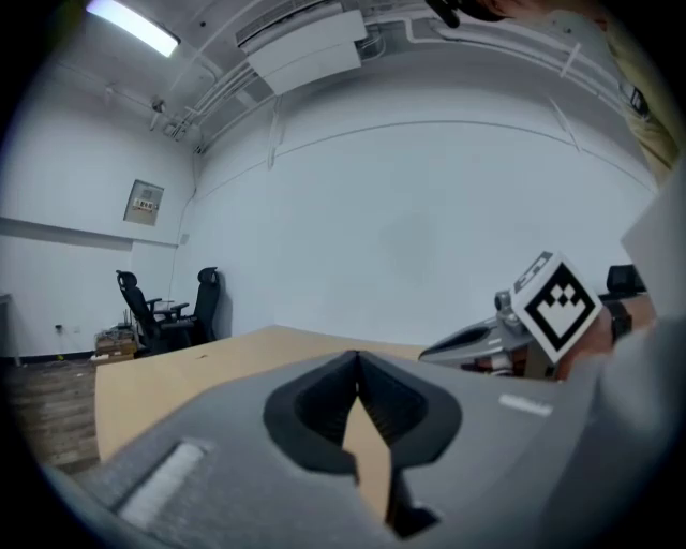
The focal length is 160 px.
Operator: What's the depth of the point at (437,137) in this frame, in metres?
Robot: 0.803 m.
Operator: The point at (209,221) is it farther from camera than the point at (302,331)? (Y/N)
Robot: Y.
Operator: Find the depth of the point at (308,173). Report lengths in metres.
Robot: 1.108 m.
